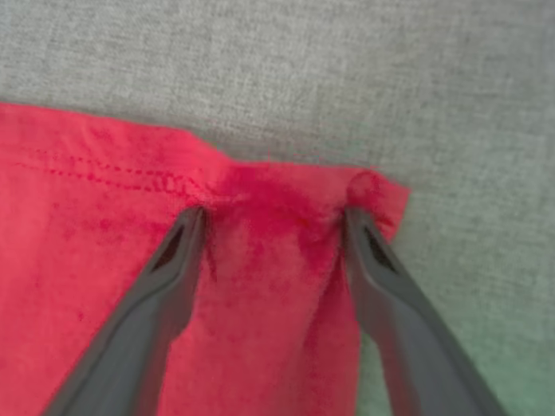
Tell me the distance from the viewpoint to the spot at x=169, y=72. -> 111 mm.
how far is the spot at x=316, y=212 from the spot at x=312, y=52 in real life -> 43 mm.
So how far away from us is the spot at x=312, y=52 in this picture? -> 104 mm.
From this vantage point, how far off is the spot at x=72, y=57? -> 117 mm.
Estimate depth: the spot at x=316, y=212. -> 101 mm.
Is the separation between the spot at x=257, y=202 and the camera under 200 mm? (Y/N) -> Y.
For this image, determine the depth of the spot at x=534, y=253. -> 92 mm.
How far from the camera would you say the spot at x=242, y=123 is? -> 106 mm.
